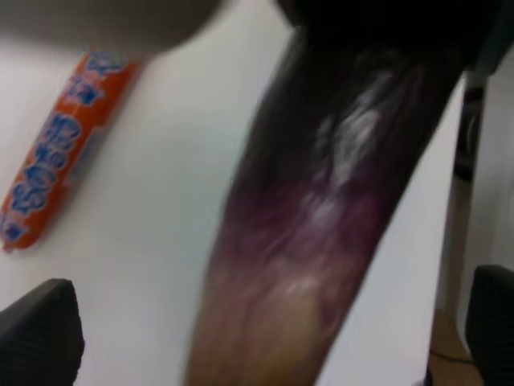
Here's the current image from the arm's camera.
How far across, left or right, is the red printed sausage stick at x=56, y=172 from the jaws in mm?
left 114 mm
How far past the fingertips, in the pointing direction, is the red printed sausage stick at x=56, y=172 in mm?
157 mm
